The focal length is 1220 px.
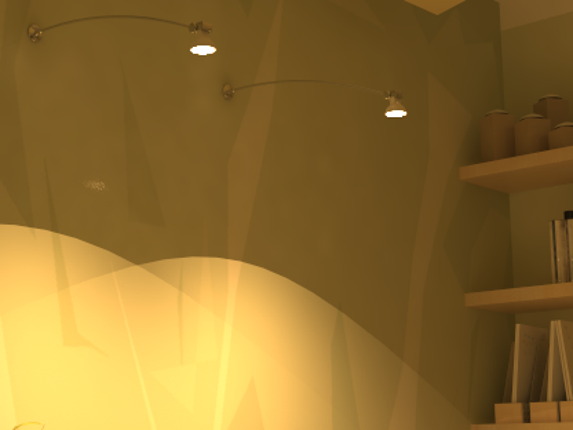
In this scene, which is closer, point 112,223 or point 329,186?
point 112,223

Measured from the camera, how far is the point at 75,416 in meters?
2.57

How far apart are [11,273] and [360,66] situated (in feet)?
4.70

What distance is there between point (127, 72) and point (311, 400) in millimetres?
990

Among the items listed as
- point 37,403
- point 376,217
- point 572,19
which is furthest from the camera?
point 572,19

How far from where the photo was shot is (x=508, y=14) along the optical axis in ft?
13.8

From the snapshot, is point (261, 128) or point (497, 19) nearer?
point (261, 128)

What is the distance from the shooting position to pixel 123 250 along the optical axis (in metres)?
2.75

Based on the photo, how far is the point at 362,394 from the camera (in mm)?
3358

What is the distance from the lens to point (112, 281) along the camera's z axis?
271 cm

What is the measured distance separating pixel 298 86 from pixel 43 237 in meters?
1.01

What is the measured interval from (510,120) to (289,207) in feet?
3.29

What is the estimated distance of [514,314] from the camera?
4041mm

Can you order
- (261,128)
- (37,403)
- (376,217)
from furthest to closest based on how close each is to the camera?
1. (376,217)
2. (261,128)
3. (37,403)

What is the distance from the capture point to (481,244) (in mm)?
3943

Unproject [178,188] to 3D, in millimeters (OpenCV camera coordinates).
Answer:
(-259, -64, 2912)

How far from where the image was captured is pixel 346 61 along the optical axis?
352cm

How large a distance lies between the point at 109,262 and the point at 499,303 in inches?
58.7

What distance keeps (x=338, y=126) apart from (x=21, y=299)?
1.24m

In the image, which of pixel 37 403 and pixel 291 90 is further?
pixel 291 90

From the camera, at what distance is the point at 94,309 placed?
8.71ft

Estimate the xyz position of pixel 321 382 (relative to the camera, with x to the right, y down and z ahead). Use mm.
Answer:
(91, 441, 3229)

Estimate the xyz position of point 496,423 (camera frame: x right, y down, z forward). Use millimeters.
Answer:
(628, 628, 3722)
